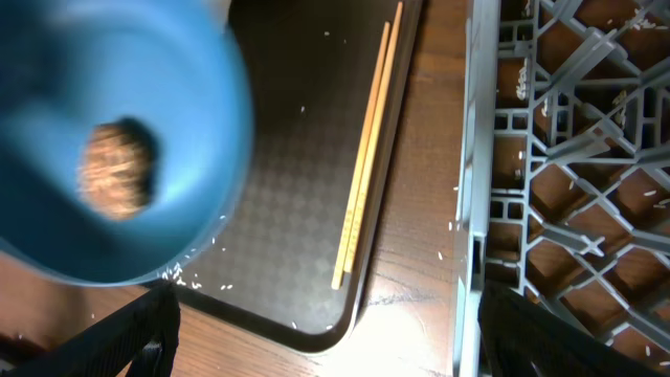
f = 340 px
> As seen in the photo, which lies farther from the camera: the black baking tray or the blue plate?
The black baking tray.
